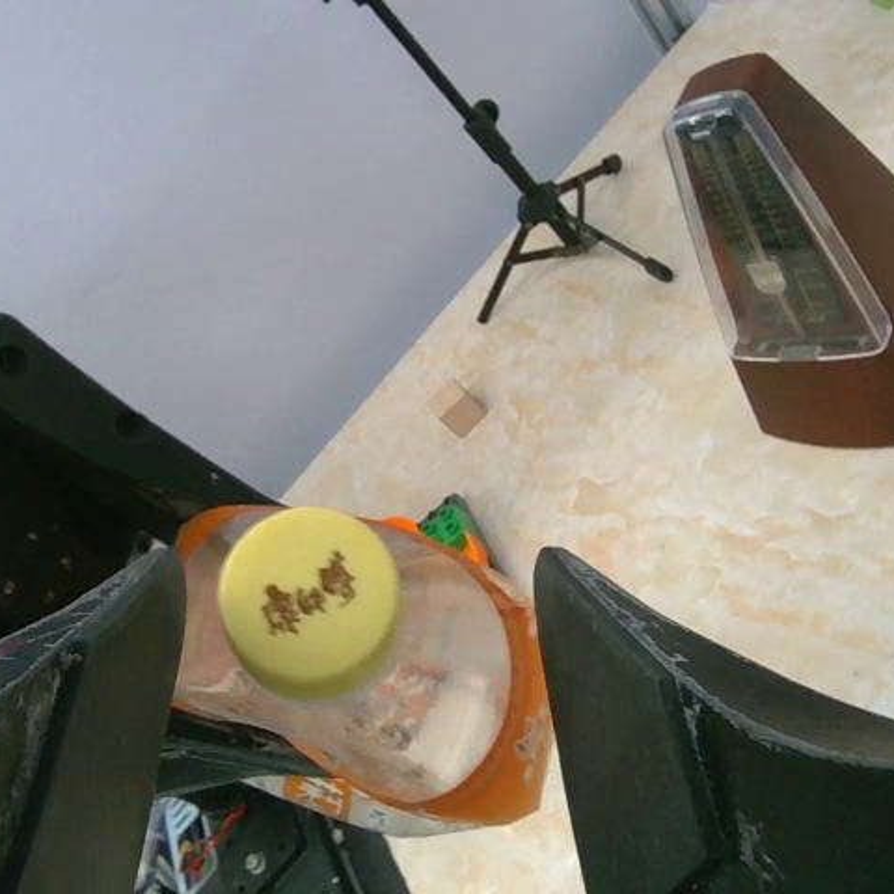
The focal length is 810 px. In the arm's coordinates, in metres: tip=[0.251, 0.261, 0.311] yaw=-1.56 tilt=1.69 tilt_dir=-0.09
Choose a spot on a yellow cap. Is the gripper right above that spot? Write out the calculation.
Yellow cap: at (308, 585)
Where the gripper would land: (481, 658)
Offset right in the image ≈ 0.004 m
Offset up in the image ≈ -0.017 m (measured parallel to the ground, though from here the point appears above the landing spot)
Image right, in the arm's axes = (cos(yaw), sin(yaw)) = (cos(-1.56), sin(-1.56)) = (0.011, -1.000)
Image up, in the arm's axes = (-sin(yaw), cos(yaw)) = (1.000, 0.011)
Move = offset right · image right + offset up · image up = 0.004 · (0.011, -1.000) + (-0.017) · (1.000, 0.011) = (-0.017, -0.004) m
Target = tip + move = (0.251, 0.261) + (-0.017, -0.004) = (0.234, 0.257) m
Length of the move = √((-0.017)² + (-0.004)²) = 0.017 m
Lined up (within 0.02 m)? 0.017 < 0.02, so yes
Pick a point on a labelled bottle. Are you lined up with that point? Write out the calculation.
Labelled bottle: at (362, 650)
Where the gripper would land: (481, 658)
Offset right in the image ≈ 0.006 m (measured parallel to the ground, though from here the point appears left of the landing spot)
Offset up in the image ≈ -0.025 m
Image right, in the arm's axes = (cos(yaw), sin(yaw)) = (cos(-1.56), sin(-1.56)) = (0.011, -1.000)
Image up, in the arm's axes = (-sin(yaw), cos(yaw)) = (1.000, 0.011)
Move = offset right · image right + offset up · image up = 0.006 · (0.011, -1.000) + (-0.025) · (1.000, 0.011) = (-0.025, -0.006) m
Target = tip + move = (0.251, 0.261) + (-0.025, -0.006) = (0.226, 0.255) m
Length of the move = √((-0.025)² + (-0.006)²) = 0.026 m
Lined up (within 0.02 m)? 0.026 ≥ 0.02, so no
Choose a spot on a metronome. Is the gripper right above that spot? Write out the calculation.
Metronome: at (839, 280)
Where the gripper would land: (481, 658)
Offset right in the image ≈ 0.122 m
Offset up in the image ≈ 0.223 m
Image right, in the arm's axes = (cos(yaw), sin(yaw)) = (cos(-1.56), sin(-1.56)) = (0.011, -1.000)
Image up, in the arm's axes = (-sin(yaw), cos(yaw)) = (1.000, 0.011)
Move = offset right · image right + offset up · image up = 0.122 · (0.011, -1.000) + 0.223 · (1.000, 0.011) = (0.224, -0.120) m
Target = tip + move = (0.251, 0.261) + (0.224, -0.120) = (0.475, 0.141) m
Length of the move = √(0.224² + (-0.120)²) = 0.254 m
Lined up (within 0.02 m)? 0.254 ≥ 0.02, so no
